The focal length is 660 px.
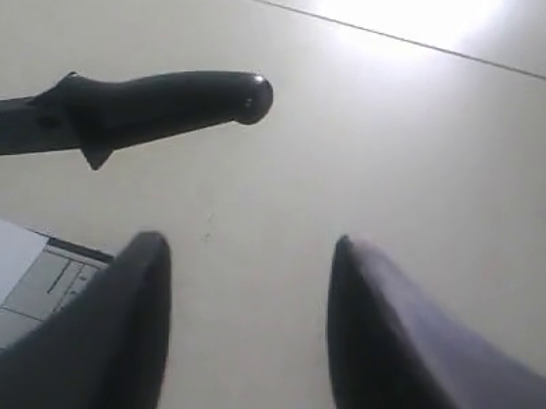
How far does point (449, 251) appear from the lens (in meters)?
0.455

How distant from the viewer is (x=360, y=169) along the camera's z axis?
0.500m

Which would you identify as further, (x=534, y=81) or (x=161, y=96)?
(x=534, y=81)

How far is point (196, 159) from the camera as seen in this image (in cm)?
48.6

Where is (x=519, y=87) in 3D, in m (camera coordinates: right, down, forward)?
(0.223, -0.107, 0.601)

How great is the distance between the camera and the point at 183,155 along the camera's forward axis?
488 mm

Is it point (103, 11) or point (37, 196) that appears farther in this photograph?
point (103, 11)

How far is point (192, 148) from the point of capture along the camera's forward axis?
0.493 m

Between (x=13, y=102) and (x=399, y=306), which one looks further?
(x=13, y=102)

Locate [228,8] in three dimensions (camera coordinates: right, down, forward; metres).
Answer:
(-0.044, -0.194, 0.639)

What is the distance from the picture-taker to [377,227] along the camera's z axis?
0.463m

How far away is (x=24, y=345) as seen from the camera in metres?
0.080

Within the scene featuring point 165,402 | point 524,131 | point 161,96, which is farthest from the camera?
point 524,131

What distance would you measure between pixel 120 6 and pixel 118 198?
0.835 ft

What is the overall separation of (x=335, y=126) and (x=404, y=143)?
2.19 inches

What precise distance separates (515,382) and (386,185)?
42.6 cm

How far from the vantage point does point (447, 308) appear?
0.295ft

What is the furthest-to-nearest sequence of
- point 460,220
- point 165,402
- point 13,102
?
point 460,220, point 165,402, point 13,102

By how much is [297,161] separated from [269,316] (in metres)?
0.138

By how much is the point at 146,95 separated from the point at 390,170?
0.257 m

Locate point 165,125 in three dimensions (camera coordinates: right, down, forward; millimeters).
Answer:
(-50, -36, 301)

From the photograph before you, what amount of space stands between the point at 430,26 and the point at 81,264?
44.5 centimetres

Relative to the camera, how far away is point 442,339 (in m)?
0.082
